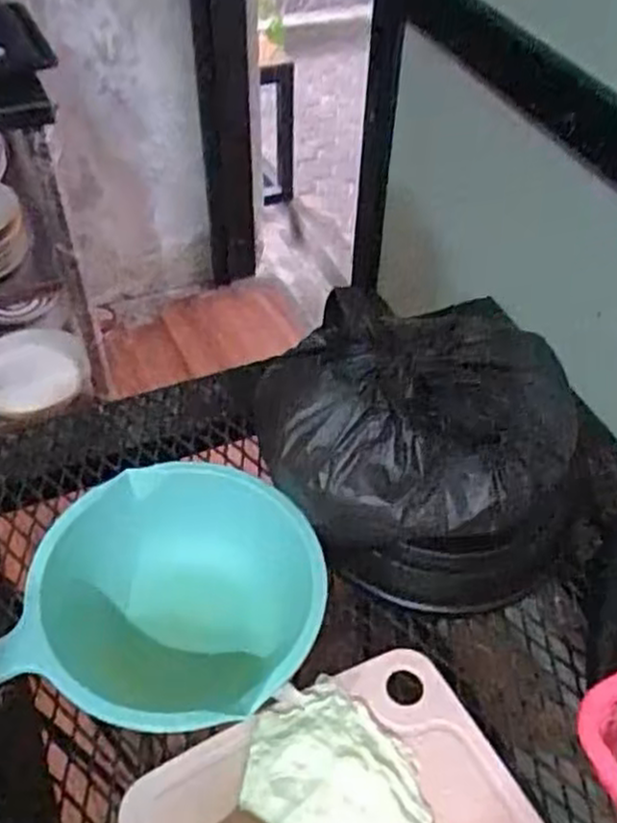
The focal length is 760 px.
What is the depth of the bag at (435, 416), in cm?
55.0
